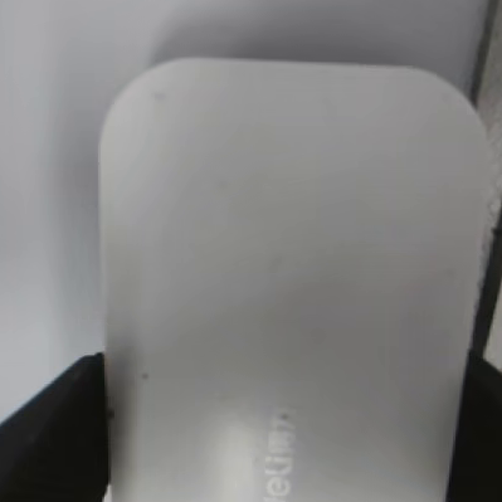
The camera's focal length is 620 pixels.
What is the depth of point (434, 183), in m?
0.094
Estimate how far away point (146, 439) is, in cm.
10.2
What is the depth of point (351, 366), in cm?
9.9
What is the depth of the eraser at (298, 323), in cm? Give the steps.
Actual size ≈ 5.8 cm
Edges: (107, 323), (471, 323)
Size in pixels = 471 − 107 = 364 px
Distance = focal length × actual size ÷ size in pixels = 620 × 5.8 ÷ 364 = 9.9 cm
